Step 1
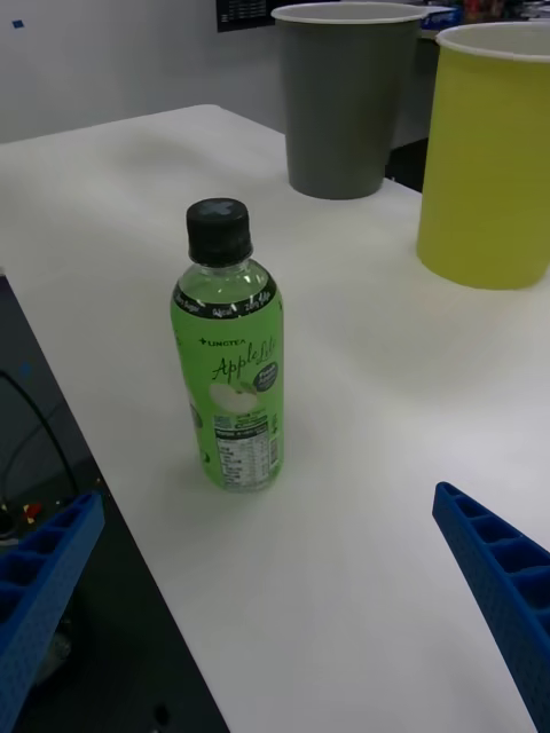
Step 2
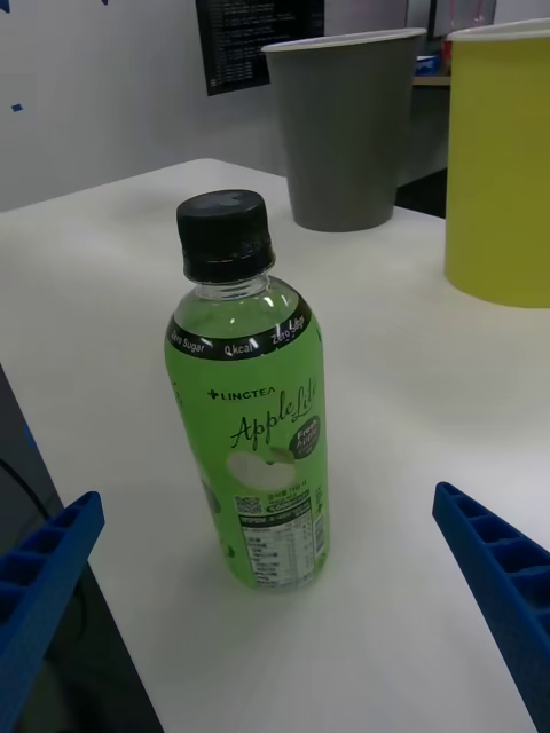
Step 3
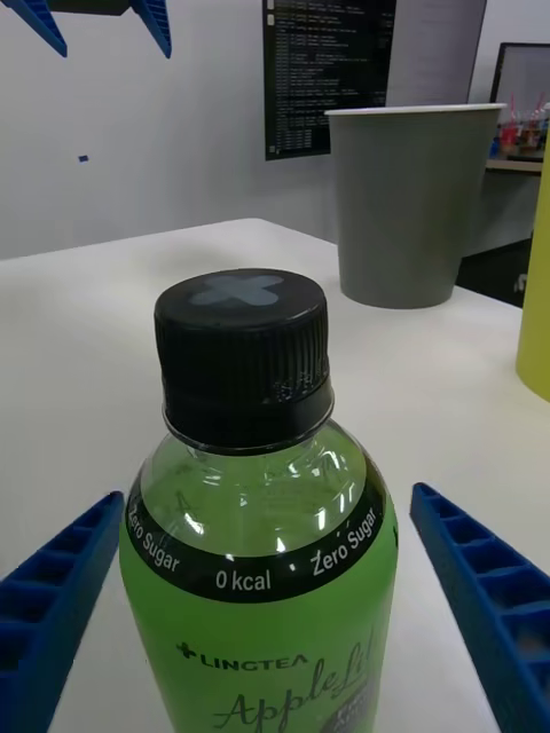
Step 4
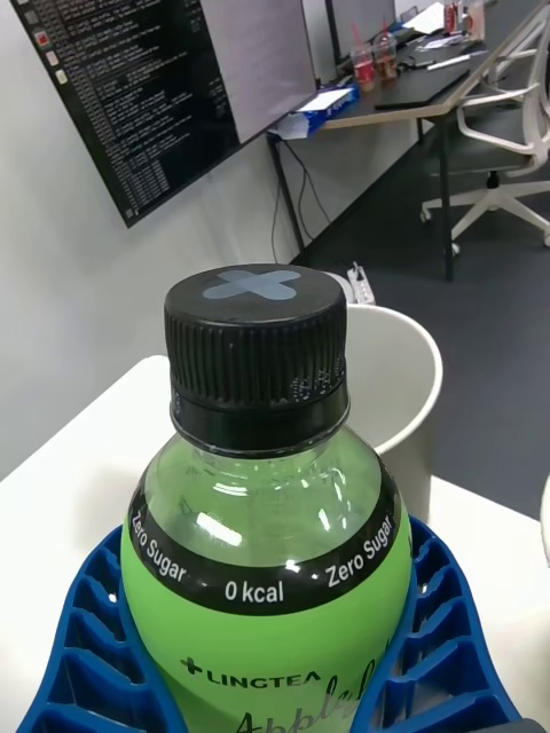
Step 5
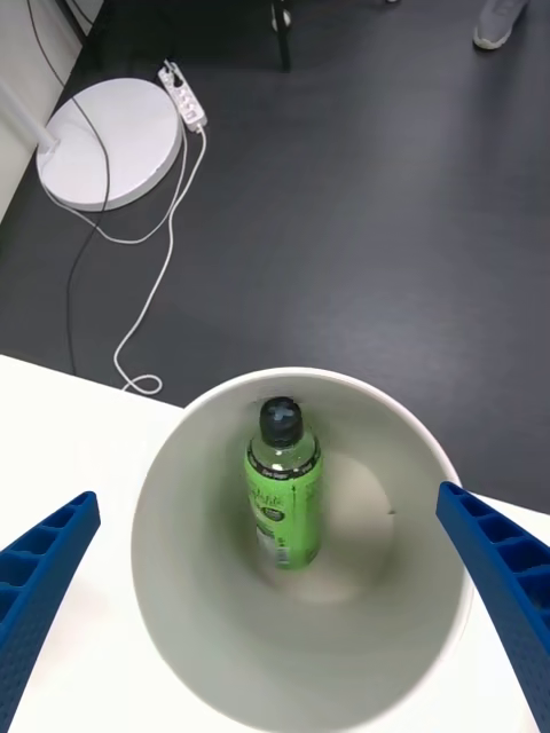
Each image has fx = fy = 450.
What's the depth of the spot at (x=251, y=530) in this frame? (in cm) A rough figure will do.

about 47 centimetres

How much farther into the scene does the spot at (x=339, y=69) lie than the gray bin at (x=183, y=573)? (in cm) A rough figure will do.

about 125 centimetres

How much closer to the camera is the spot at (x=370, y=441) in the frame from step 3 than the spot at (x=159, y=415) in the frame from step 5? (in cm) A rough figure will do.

19 centimetres

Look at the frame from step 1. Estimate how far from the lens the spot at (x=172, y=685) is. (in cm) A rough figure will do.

about 71 centimetres

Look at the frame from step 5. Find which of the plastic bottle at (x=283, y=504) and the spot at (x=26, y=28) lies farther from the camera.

the spot at (x=26, y=28)

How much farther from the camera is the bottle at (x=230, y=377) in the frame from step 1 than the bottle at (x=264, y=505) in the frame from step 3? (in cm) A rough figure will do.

17 centimetres

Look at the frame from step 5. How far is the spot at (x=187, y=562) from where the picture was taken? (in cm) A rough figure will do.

about 34 centimetres

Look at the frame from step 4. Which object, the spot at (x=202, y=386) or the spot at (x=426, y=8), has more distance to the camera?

the spot at (x=426, y=8)

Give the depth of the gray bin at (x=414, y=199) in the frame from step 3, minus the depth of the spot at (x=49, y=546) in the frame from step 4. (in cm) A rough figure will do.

-15 centimetres

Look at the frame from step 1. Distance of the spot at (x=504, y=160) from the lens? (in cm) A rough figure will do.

about 42 centimetres

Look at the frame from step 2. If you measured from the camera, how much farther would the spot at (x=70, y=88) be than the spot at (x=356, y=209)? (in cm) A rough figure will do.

about 94 centimetres

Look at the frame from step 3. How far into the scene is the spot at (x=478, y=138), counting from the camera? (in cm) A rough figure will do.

about 47 centimetres

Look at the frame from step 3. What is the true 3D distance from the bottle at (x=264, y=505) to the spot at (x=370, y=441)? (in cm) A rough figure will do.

about 29 centimetres

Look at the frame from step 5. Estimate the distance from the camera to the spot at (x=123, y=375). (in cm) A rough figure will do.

about 135 centimetres

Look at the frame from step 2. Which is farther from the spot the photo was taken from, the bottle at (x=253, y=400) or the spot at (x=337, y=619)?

the spot at (x=337, y=619)

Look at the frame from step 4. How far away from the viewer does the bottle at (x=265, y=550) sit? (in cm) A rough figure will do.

about 9 centimetres

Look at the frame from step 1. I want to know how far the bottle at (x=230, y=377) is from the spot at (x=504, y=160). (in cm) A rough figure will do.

about 36 centimetres

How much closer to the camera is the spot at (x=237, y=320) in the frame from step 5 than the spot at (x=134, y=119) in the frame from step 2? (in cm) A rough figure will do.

40 centimetres

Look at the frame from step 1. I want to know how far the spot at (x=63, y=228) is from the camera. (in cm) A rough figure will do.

about 65 centimetres

